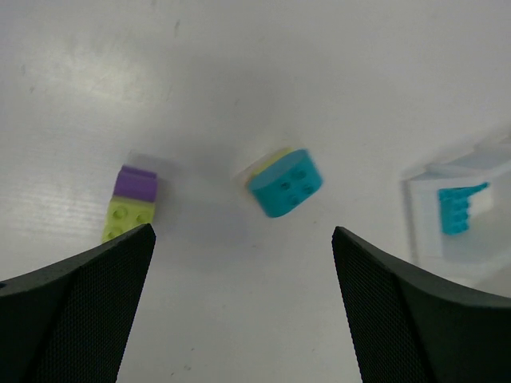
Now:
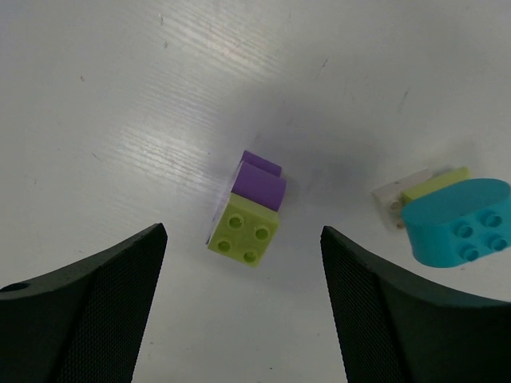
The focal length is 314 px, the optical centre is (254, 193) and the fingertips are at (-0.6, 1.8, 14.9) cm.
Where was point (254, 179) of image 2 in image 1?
[131, 182]
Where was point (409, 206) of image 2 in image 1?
[254, 179]
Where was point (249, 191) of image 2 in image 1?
[128, 192]
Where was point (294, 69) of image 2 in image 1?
[148, 96]
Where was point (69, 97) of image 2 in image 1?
out of view
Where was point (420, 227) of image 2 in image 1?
[258, 190]
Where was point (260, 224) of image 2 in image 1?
[140, 212]
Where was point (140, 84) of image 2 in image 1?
[13, 125]
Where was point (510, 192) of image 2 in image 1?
[306, 154]
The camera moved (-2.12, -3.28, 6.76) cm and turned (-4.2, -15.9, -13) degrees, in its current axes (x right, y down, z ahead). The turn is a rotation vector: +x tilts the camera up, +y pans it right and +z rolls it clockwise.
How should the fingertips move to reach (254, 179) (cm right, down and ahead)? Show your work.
Same point in image 1: (131, 182)
Lens distortion: small
Without the rotation = (131, 182) rotated by (4.2, 15.9, 13) degrees = (230, 144)
Parallax in y = 144 - 179 = -35 px
Pixels from centre = 144 - 193 = -49 px
Depth = (focal length * move down - pixels from centre * move ahead) / parallax = (314 * (-3.28) - (-49) * 6.76) / (-35) = (-1029.92 - (-331.24)) / (-35) = -698.68 / (-35) = 20.0 cm
Right of the camera = (x - centre x) * depth / focal length = (254 - 254) * 20.0 / 314 = 0.0 cm
Down from the camera = (y - centre y) * depth / focal length = (179 - 193) * 20.0 / 314 = -0.9 cm
From the fingertips = (right, down, depth) - fingertips = (0.0, -0.9, 20.0) - (-0.6, 1.8, 14.9) = (0.6, -2.7, 5.1) cm
If I closed now, would that point be between the fingertips? no
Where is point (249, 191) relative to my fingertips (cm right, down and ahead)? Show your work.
Same point in image 1: (128, 192)
Lens distortion: small
Without the rotation = (128, 192) rotated by (4.2, 15.9, 13) degrees = (226, 153)
Parallax in y = 153 - 191 = -38 px
Pixels from centre = 153 - 193 = -40 px
Depth = (focal length * move down - pixels from centre * move ahead) / parallax = (314 * (-3.28) - (-40) * 6.76) / (-38) = (-1029.92 - (-270.4)) / (-38) = -759.52 / (-38) = 20.0 cm
Right of the camera = (x - centre x) * depth / focal length = (249 - 254) * 20.0 / 314 = -0.3 cm
Down from the camera = (y - centre y) * depth / focal length = (191 - 193) * 20.0 / 314 = -0.1 cm
From the fingertips = (right, down, depth) - fingertips = (-0.3, -0.1, 20.0) - (-0.6, 1.8, 14.9) = (0.3, -1.9, 5.1) cm
If I closed now, would that point be between the fingertips? no
